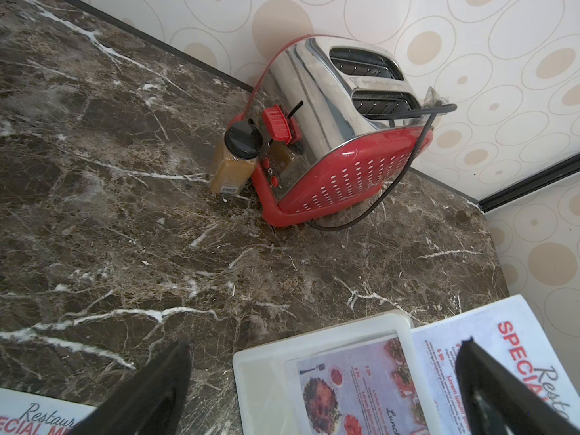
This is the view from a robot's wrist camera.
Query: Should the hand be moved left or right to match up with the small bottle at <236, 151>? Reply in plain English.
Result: I'd say left.
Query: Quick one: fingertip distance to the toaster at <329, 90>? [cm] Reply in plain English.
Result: That's about 26.7 cm.
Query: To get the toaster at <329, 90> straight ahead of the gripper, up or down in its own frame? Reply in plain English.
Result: It's up.
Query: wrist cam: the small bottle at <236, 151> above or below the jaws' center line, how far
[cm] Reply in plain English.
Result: A correction of 0.1 cm up.
